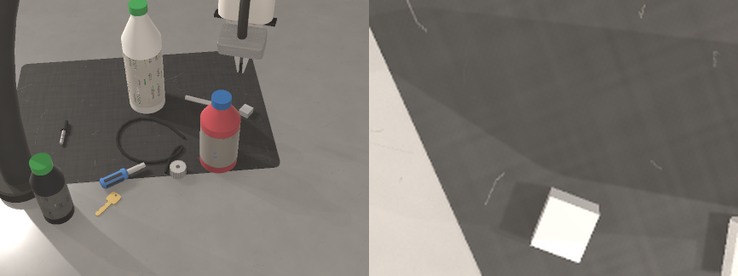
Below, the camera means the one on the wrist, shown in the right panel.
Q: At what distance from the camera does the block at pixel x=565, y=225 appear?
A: 21.1 cm.
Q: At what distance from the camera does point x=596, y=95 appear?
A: 21.1 cm.
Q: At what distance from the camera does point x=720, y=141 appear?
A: 21.3 cm.
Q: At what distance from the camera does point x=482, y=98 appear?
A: 21.3 cm.
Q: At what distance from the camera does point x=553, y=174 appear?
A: 21.9 cm.
